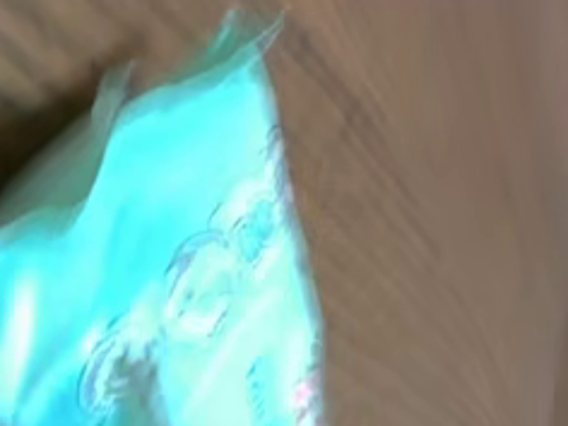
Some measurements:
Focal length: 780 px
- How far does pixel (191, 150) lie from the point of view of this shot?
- I'd say 4.1 in.
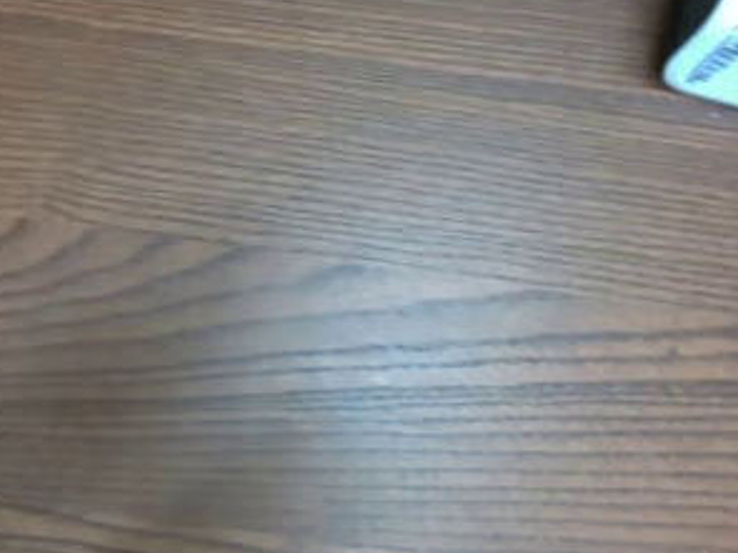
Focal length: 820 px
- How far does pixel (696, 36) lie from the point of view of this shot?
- I'd say 13.8 in.
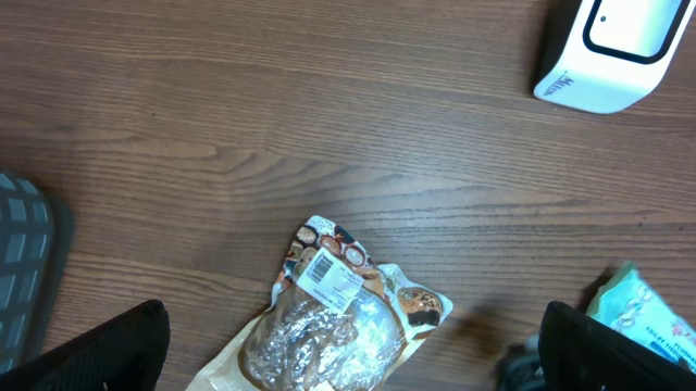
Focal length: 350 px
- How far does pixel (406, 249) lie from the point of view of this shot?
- I'd say 13.6 in.
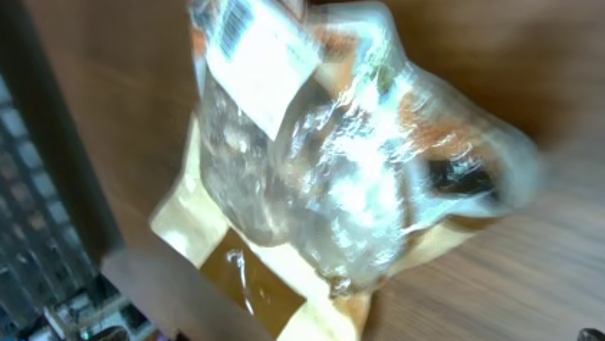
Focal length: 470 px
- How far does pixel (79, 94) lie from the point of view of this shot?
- I'd say 18.5 in.
